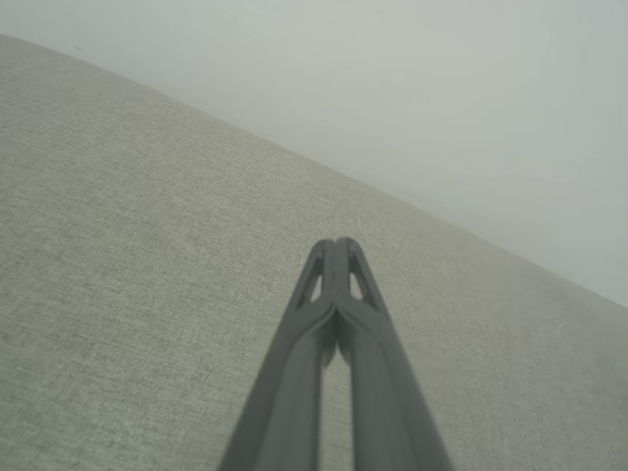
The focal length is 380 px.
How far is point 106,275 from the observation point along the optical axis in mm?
223

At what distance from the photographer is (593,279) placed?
739mm

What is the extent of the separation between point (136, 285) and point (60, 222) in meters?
0.06

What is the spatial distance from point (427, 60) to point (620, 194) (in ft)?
1.44

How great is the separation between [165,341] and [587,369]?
367 mm

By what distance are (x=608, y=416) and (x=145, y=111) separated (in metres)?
0.51

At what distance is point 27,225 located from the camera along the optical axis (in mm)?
228

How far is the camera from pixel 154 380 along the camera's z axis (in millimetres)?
192

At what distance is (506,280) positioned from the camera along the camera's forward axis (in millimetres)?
411

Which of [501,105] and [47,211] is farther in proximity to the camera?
[501,105]

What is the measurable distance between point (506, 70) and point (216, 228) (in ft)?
1.66

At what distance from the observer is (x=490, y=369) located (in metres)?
0.28

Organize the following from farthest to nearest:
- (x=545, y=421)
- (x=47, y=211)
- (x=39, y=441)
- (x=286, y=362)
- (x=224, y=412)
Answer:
(x=545, y=421) → (x=47, y=211) → (x=224, y=412) → (x=39, y=441) → (x=286, y=362)

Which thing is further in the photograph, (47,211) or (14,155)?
(14,155)

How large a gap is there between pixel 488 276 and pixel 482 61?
1.115 ft

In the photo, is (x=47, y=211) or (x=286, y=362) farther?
(x=47, y=211)

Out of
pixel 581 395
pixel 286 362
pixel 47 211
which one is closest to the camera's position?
pixel 286 362

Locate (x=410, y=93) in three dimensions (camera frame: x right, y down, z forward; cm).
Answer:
(15.1, -22.4, 57.5)

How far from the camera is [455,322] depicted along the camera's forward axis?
31.0 cm

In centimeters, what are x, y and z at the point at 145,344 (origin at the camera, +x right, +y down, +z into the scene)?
(-8.4, 5.5, 20.3)

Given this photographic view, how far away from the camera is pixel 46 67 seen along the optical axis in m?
0.38

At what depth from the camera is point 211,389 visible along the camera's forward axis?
0.20m

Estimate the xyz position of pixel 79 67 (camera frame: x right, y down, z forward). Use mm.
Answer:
(-248, -178, 416)
